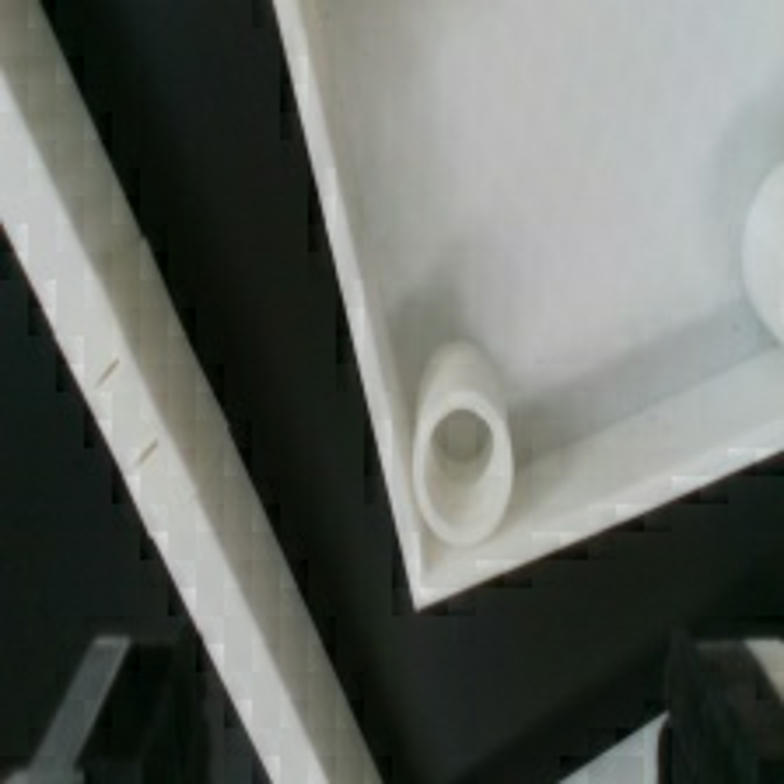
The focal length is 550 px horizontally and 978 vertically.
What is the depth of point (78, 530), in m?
0.232
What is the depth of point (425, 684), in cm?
23.1
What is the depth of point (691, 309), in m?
0.187
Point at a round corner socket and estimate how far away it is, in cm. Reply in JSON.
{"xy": [463, 456], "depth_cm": 20.2}
